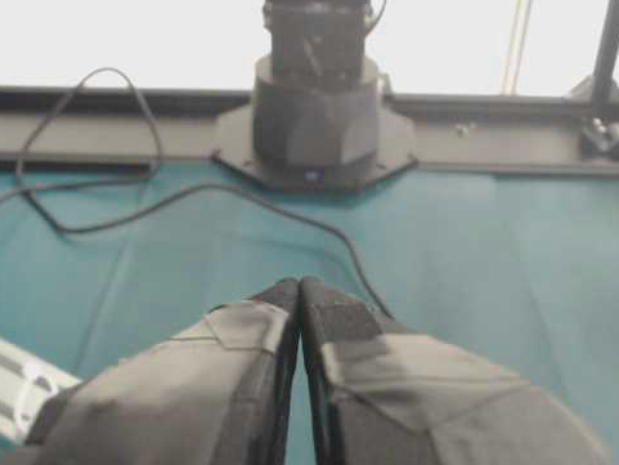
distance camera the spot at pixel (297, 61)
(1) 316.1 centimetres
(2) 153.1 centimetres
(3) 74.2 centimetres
3

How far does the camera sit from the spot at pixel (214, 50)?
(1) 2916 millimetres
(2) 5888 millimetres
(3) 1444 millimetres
3

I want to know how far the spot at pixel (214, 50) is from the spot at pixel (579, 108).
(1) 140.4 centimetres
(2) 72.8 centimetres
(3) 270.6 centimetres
2

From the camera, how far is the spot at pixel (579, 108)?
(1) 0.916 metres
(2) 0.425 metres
1

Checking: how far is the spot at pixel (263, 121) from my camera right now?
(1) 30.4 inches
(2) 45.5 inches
1

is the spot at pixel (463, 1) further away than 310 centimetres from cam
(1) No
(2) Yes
1

